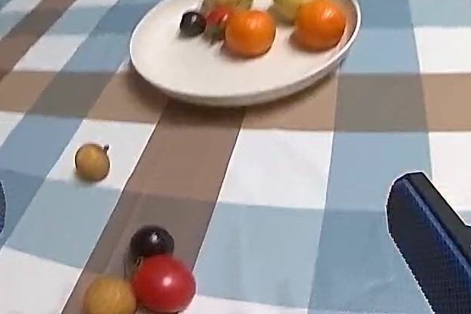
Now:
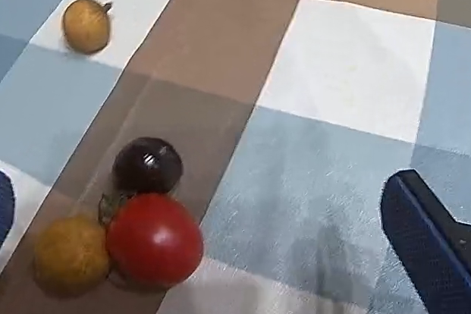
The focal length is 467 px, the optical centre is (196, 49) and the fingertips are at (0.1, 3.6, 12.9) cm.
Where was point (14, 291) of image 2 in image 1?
out of view
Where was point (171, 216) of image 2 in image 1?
[173, 268]
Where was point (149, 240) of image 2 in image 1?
[161, 284]
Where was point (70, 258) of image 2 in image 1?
[109, 304]
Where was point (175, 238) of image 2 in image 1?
[177, 281]
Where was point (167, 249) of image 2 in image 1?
[173, 288]
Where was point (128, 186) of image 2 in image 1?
[142, 253]
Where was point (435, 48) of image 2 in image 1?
[334, 149]
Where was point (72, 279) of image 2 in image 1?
out of view
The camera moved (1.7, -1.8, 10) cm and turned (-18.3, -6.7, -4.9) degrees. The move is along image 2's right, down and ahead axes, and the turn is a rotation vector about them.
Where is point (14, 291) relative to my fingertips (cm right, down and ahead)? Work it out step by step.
Match in image 1: out of view, so can't triangulate
Depth by eye ≈ 15.3 cm
Right of the camera ≈ -7.1 cm
Down from the camera ≈ 9.4 cm
Offset = (right, down, depth) - fingertips = (-7.1, 9.4, 15.3) - (0.1, 3.6, 12.9) = (-7.2, 5.8, 2.4) cm
Between the fingers? no
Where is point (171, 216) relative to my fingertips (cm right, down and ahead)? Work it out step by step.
Match in image 1: (173, 268)
Lens distortion: too large to triangulate
Depth by eye ≈ 13.7 cm
Right of the camera ≈ -0.8 cm
Down from the camera ≈ 5.1 cm
Offset = (right, down, depth) - fingertips = (-0.8, 5.1, 13.7) - (0.1, 3.6, 12.9) = (-0.9, 1.5, 0.8) cm
Between the fingers? maybe
